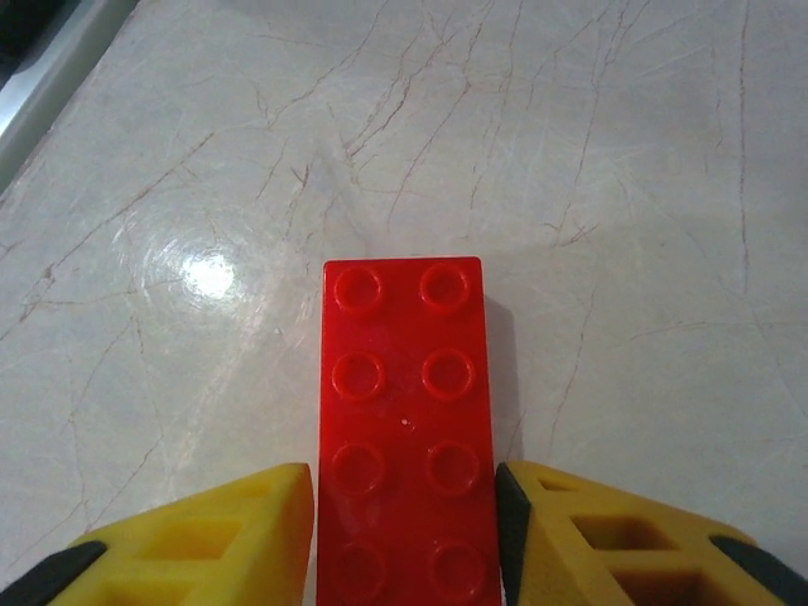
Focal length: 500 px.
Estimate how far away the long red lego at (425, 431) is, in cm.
8.9
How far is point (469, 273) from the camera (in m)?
0.095
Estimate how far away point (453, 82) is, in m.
0.130
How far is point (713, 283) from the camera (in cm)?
11.3
